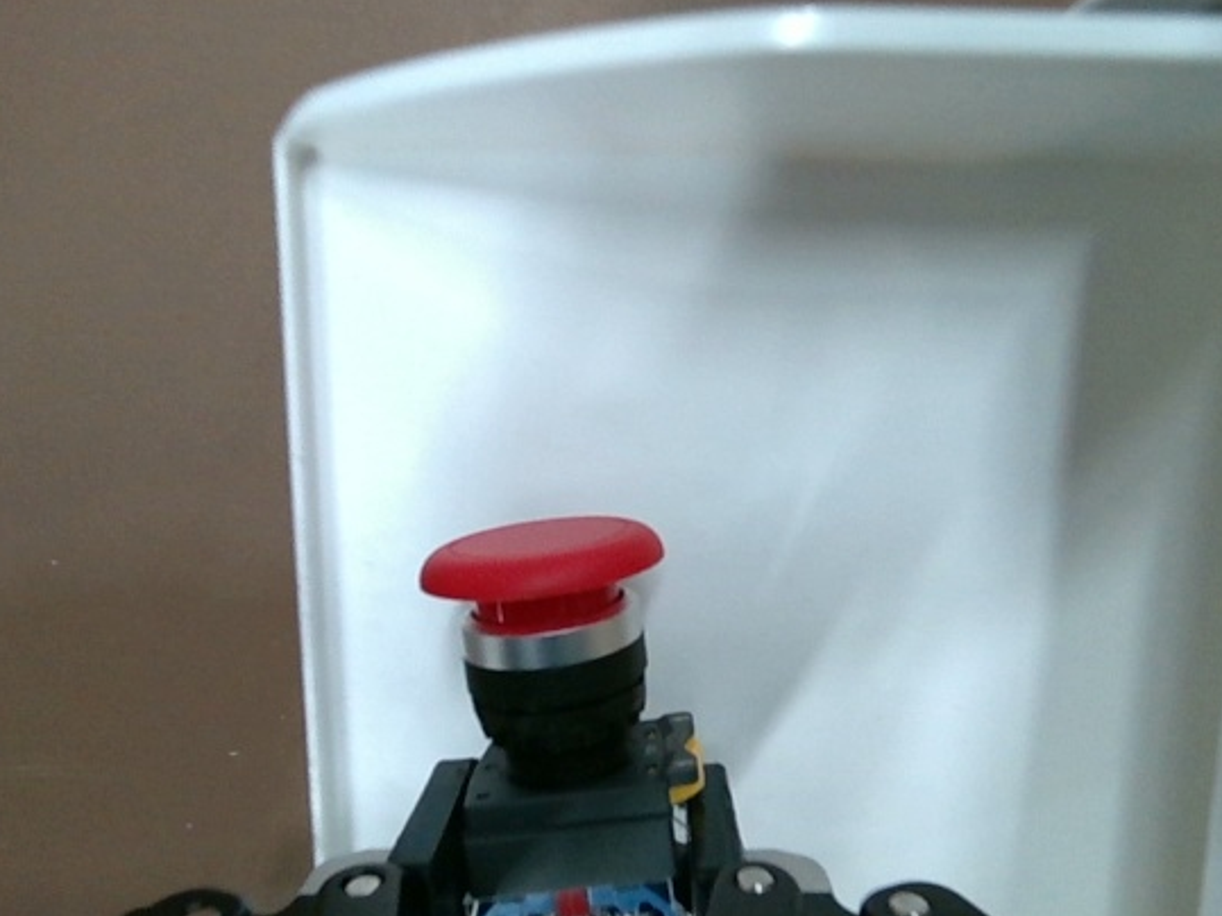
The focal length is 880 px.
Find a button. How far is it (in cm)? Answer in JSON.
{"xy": [542, 561], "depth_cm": 13.2}
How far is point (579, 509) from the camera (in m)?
0.169
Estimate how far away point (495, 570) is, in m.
0.131
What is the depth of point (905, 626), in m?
0.180
